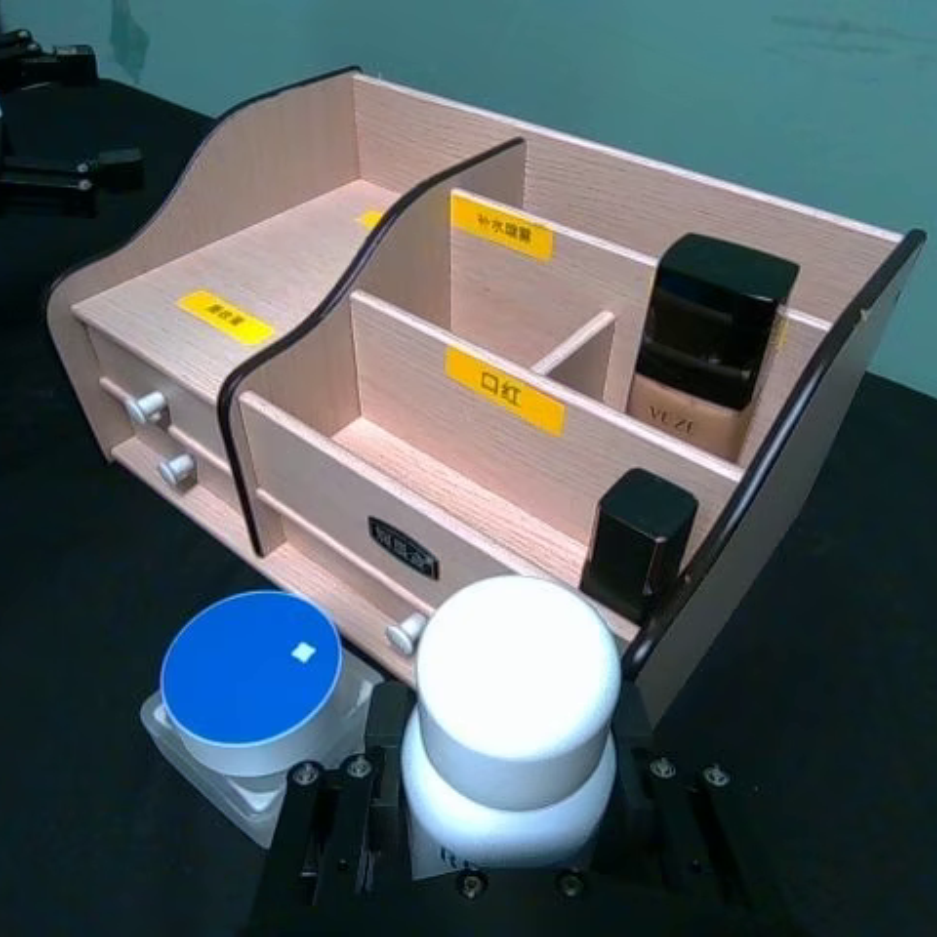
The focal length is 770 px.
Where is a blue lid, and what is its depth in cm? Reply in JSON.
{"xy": [250, 668], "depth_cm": 22.8}
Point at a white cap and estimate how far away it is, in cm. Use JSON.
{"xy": [520, 674], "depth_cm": 12.4}
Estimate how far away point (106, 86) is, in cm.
76.6
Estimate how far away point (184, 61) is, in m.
0.69
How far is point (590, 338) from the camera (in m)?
0.28
